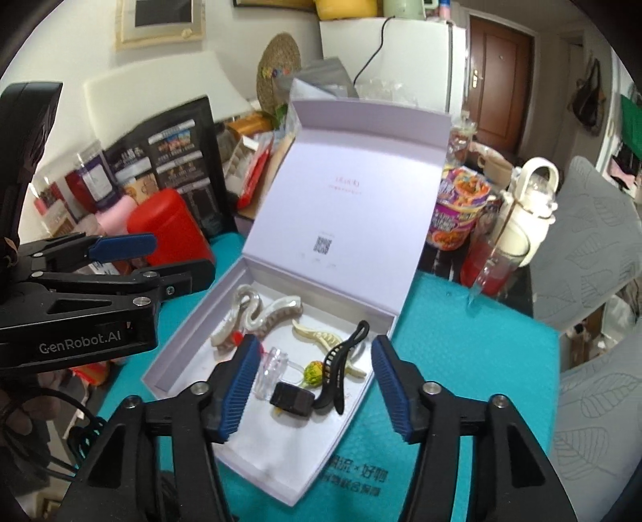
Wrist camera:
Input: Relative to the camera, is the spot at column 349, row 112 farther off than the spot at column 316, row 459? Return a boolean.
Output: True
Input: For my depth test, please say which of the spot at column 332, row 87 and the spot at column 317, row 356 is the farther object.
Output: The spot at column 332, row 87
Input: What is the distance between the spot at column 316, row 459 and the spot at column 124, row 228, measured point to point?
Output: 41.8cm
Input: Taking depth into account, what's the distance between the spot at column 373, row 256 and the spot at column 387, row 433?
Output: 20.0cm
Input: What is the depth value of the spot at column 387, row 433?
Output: 22.1cm
